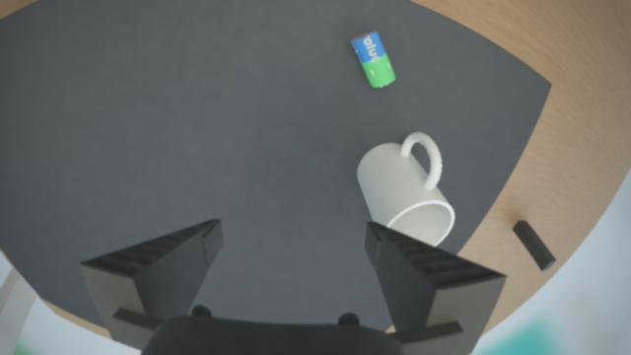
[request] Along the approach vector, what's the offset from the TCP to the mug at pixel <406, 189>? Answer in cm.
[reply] About 8.2 centimeters
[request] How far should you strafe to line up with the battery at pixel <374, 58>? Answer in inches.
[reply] Right 2.7 inches
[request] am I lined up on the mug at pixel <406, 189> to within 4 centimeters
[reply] No
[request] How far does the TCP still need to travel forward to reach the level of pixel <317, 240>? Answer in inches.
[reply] About 8.6 inches
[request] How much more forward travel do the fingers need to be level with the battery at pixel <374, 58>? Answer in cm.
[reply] About 9.8 centimeters
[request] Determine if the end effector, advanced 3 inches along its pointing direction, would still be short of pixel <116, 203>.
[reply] Yes
